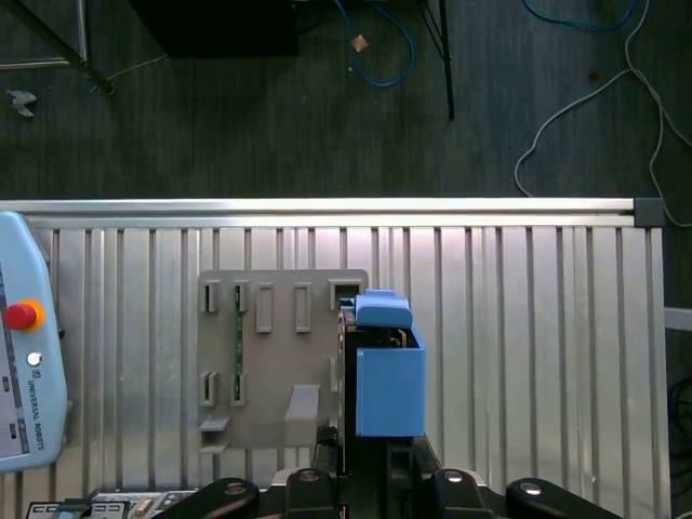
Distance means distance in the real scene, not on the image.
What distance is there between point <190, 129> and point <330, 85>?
My estimate is 47 cm.
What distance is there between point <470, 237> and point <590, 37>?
My estimate is 133 cm.
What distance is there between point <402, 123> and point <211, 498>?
My estimate is 141 cm.
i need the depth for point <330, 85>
It's 139 cm away.
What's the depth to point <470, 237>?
55 cm from the camera.
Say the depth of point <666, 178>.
142 cm, roughly.
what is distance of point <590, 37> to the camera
Roughly 143 cm.
